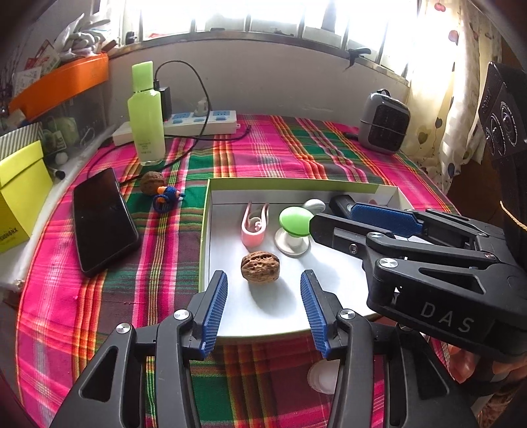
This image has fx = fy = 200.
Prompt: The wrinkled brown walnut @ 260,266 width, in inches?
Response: Close to 1.1 inches.

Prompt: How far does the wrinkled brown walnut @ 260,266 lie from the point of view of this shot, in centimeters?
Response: About 14.5 centimeters from the camera.

